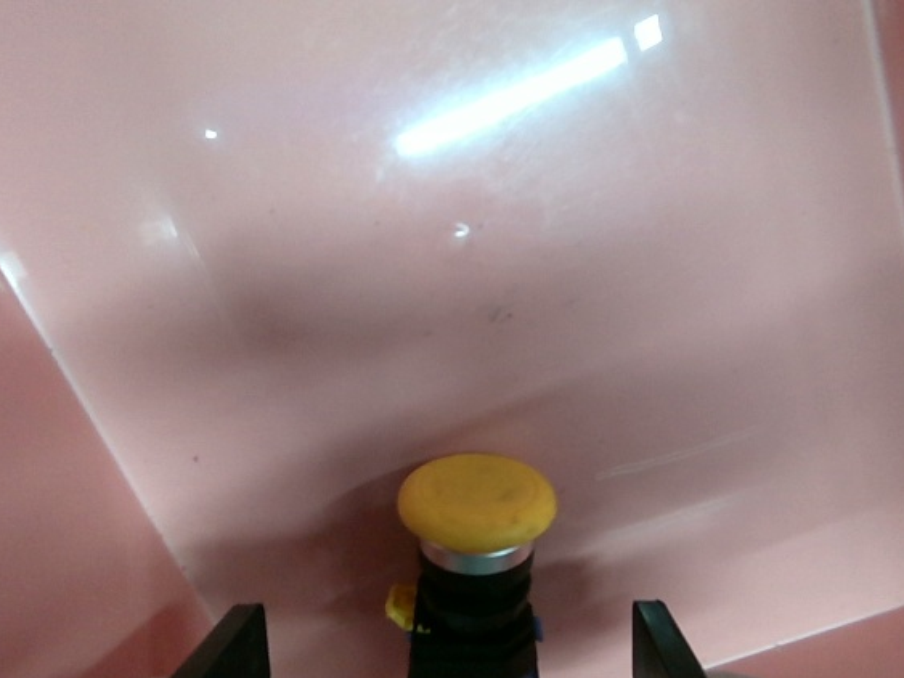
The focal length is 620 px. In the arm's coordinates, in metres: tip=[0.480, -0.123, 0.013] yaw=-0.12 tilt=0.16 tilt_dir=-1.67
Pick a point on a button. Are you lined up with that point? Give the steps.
Button: at (474, 600)
Spot straight below the gripper: (450, 614)
Gap right in the image ≈ 0.006 m
Gap up in the image ≈ 0.008 m
Image right, in the arm's axes = (cos(yaw), sin(yaw)) = (cos(-0.12), sin(-0.12)) = (0.993, -0.120)
Image up, in the arm's axes = (-sin(yaw), cos(yaw)) = (0.120, 0.993)
Move = gap right × image right + gap up × image up = 0.006 × (0.993, -0.120) + 0.008 × (0.120, 0.993) = (0.007, 0.007) m
New position = tip + move = (0.480, -0.123) + (0.007, 0.007) = (0.487, -0.116) m
Distance to move = √(0.007² + 0.007²) = 0.010 m
Lined up (within 0.02 m)? 0.010 < 0.02, so yes
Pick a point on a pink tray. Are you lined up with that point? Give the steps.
Pink tray: at (538, 241)
Spot straight below the gripper: (450, 614)
Gap right in the image ≈ 0.024 m
Gap up in the image ≈ 0.095 m
Image right, in the arm's axes = (cos(yaw), sin(yaw)) = (cos(-0.12), sin(-0.12)) = (0.993, -0.120)
Image up, in the arm's axes = (-sin(yaw), cos(yaw)) = (0.120, 0.993)
Move = gap right × image right + gap up × image up = 0.024 × (0.993, -0.120) + 0.095 × (0.120, 0.993) = (0.035, 0.091) m
New position = tip + move = (0.480, -0.123) + (0.035, 0.091) = (0.515, -0.032) m
Distance to move = √(0.035² + 0.091²) = 0.097 m
Lined up (within 0.02 m)? 0.097 ≥ 0.02, so no
